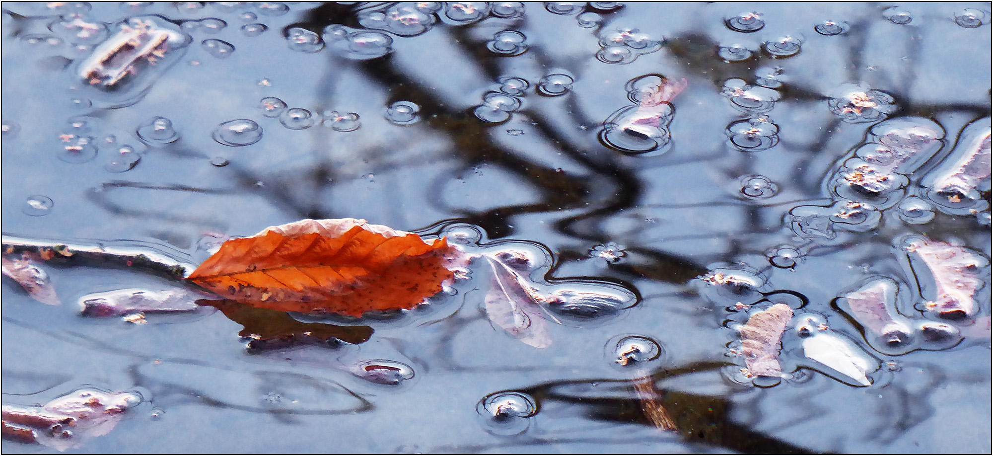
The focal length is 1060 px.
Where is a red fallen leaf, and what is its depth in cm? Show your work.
Location: (327, 268)
Endpoints: (190, 274), (453, 266)
Apparent size = sqrt((453 - 190)^2 + (274 - 266)^2) = 263 px
Actual size: about 7.6 cm
Depth = focal length * actual size / apparent size = 1060 * 7.6 / 263 = 30.6 cm
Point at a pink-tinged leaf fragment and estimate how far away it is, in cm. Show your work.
Location: (137, 302)
Endpoints: (79, 304), (202, 297)
Apparent size = sqrt((202 - 79)^2 + (304 - 297)^2) = 123 px
Actual size: about 3.5 cm
Depth = focal length * actual size / apparent size = 1060 * 3.5 / 123 = 30.2 cm
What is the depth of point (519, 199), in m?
0.34
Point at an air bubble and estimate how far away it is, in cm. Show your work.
Location: (506, 412)
Endpoints: (478, 413), (536, 410)
Apparent size = sqrt((536 - 478)^2 + (413 - 410)^2) = 58 px
Actual size: about 1.5 cm
Depth = focal length * actual size / apparent size = 1060 * 1.5 / 58 = 27.4 cm
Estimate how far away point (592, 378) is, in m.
0.29
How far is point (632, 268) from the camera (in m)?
0.32
